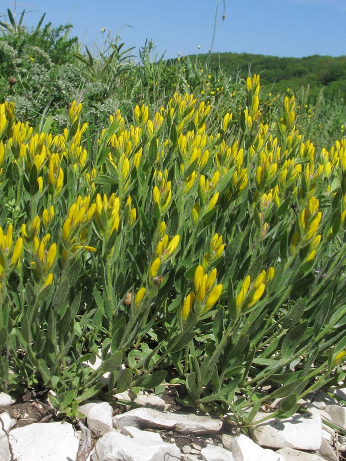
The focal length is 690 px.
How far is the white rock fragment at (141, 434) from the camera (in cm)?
43.3
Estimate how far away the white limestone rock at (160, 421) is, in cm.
44.4
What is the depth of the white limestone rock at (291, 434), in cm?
45.0
